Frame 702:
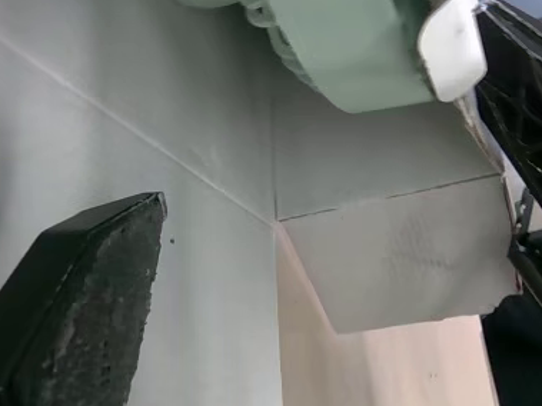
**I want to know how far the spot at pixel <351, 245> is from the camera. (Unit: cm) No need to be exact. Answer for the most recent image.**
21

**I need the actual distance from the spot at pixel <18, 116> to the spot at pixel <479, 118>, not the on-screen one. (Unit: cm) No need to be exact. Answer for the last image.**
12

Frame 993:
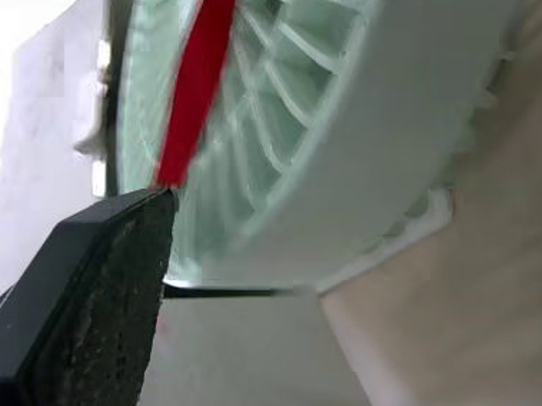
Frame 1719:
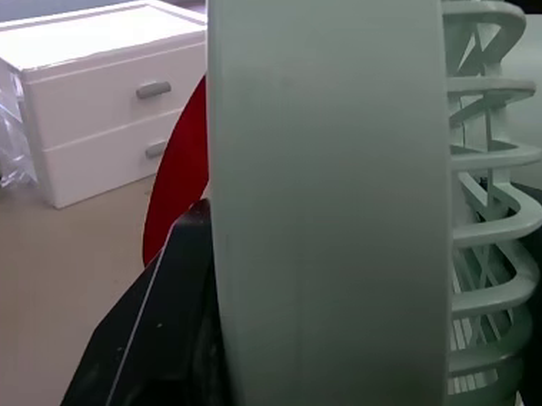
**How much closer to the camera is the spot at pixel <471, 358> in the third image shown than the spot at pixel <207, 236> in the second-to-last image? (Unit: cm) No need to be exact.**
4

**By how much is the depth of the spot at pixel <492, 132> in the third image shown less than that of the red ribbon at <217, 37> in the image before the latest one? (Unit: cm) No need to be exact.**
4

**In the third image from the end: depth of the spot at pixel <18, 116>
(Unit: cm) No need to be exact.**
11

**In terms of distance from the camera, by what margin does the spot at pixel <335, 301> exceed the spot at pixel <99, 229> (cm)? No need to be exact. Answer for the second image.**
15

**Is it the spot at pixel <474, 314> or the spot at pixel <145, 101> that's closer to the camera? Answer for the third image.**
spot at pixel <474, 314>

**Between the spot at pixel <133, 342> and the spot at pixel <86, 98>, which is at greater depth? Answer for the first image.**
spot at pixel <86, 98>

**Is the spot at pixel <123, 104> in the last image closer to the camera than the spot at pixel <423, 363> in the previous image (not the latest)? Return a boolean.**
False

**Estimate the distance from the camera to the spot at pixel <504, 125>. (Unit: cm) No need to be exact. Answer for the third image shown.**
8

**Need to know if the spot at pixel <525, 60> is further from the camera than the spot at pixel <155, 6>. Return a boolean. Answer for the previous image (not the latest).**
False

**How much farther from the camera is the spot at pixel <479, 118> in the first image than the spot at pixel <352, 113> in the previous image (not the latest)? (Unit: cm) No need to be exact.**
9

